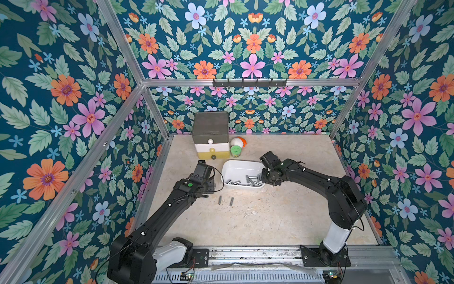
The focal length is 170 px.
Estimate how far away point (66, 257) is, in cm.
56.6
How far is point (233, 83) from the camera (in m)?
0.942
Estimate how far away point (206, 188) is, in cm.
70.3
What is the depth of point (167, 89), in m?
0.993
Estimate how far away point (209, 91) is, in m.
1.013
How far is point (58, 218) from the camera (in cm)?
50.2
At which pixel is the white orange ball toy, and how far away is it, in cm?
(239, 141), 112.7 cm
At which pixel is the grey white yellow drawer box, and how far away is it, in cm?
(210, 133), 94.2 cm
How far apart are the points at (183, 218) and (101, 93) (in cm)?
66.0
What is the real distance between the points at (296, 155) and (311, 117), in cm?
28.4
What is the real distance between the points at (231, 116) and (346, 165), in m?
0.805
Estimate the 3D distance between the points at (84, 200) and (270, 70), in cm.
98.8
